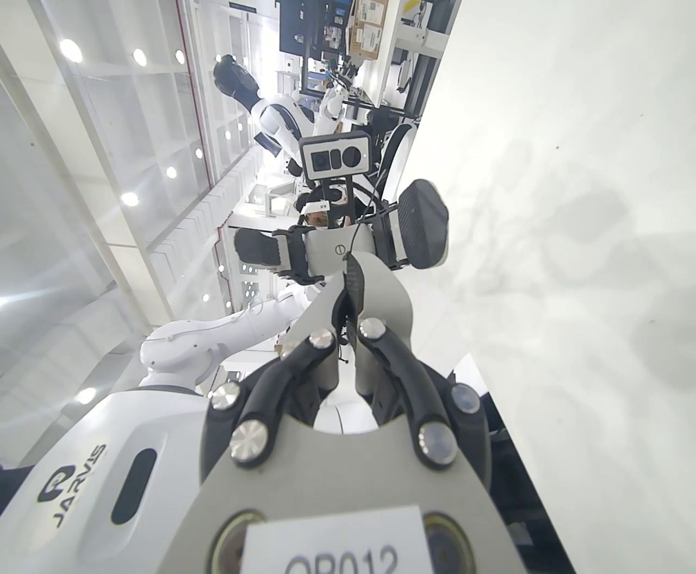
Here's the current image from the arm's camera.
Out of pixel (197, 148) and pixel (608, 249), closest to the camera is pixel (608, 249).
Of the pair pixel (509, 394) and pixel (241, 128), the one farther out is pixel (241, 128).
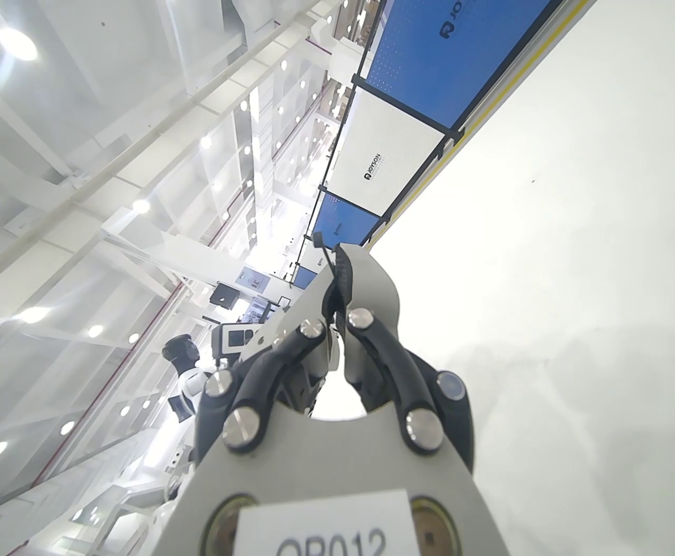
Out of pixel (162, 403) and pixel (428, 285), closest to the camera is pixel (428, 285).
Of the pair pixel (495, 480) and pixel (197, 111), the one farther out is pixel (197, 111).
